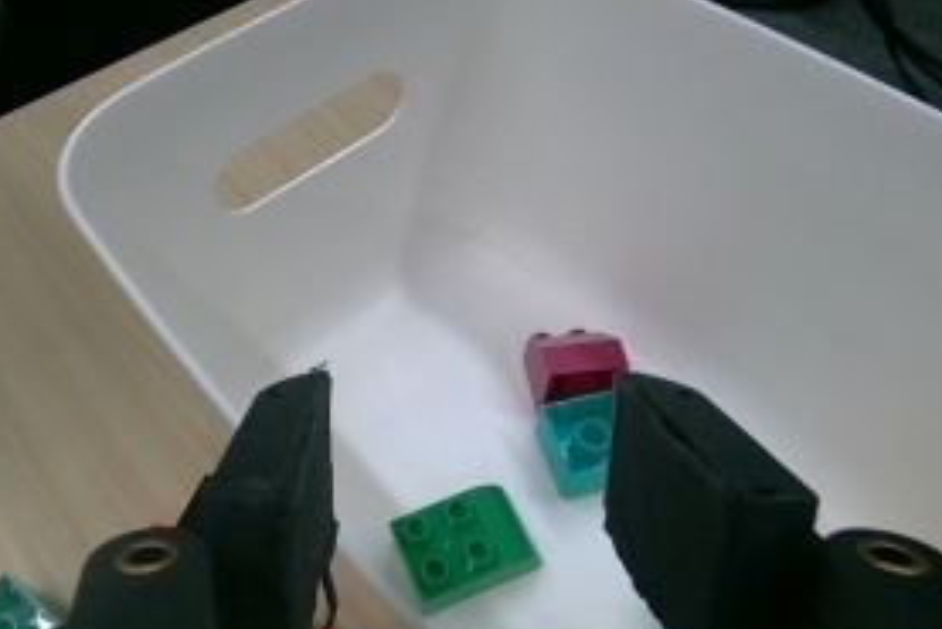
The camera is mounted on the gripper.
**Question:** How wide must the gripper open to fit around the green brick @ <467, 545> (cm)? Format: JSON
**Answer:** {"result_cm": 4}

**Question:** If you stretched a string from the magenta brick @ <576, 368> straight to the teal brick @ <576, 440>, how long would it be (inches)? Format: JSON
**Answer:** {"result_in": 1}

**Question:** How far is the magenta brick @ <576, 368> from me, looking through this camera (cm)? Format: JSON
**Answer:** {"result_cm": 28}

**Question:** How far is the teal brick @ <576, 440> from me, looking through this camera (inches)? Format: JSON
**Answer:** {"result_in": 11}

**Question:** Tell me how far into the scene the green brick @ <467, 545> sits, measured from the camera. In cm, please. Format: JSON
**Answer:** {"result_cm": 26}

